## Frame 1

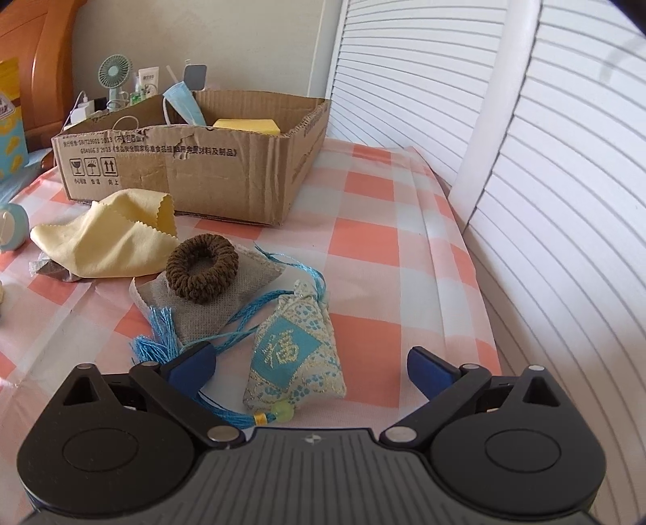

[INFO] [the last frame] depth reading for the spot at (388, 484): 0.043 meters.
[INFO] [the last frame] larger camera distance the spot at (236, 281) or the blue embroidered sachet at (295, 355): The spot at (236, 281).
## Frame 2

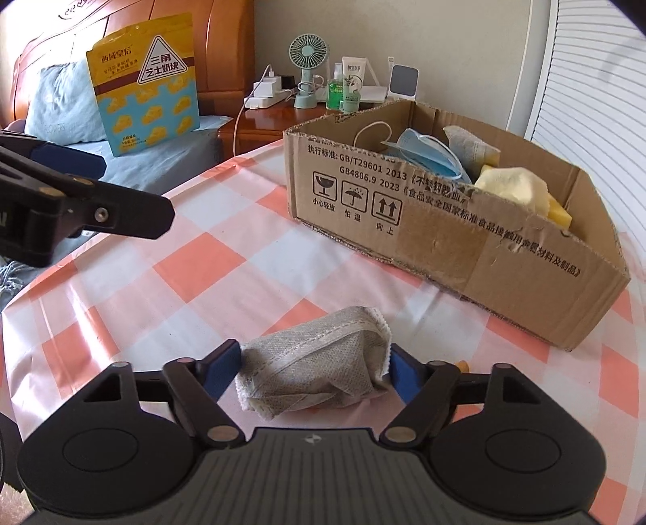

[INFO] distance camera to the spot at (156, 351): 0.161 meters.
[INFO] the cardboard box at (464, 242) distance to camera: 0.164 meters.
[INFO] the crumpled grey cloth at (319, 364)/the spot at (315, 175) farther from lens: The spot at (315, 175).
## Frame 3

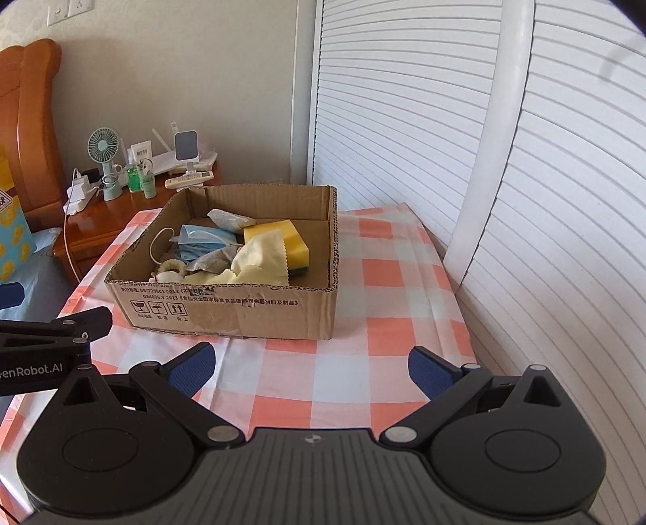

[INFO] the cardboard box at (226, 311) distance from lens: 0.292 meters.
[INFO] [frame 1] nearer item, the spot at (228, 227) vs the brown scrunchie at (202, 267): The brown scrunchie at (202, 267).
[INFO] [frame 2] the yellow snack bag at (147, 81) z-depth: 0.489 meters.
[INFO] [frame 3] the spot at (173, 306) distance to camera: 0.291 meters.
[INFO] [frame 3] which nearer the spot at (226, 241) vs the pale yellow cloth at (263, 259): The pale yellow cloth at (263, 259).
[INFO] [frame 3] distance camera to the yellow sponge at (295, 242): 0.369 meters.
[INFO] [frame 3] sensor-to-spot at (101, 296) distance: 0.353 meters.
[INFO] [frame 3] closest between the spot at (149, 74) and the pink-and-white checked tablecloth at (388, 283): The pink-and-white checked tablecloth at (388, 283).
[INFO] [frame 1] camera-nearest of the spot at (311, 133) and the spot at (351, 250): The spot at (351, 250).
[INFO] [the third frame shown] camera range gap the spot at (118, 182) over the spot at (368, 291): 0.328 meters.
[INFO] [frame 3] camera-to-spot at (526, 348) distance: 0.318 meters.
